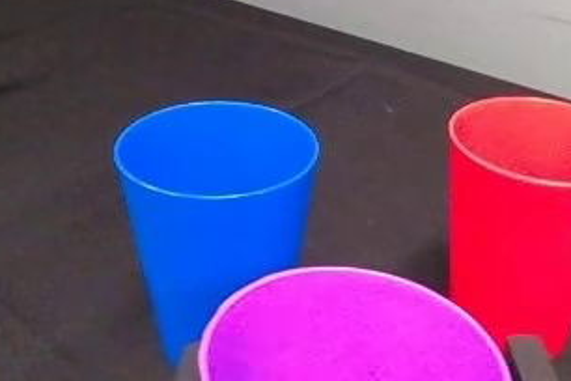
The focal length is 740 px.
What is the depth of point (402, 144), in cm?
41.0
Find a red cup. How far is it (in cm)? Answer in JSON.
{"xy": [529, 258], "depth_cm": 23.3}
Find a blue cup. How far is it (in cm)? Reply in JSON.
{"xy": [219, 174], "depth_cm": 26.8}
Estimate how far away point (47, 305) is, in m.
0.281
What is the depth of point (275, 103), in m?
0.450
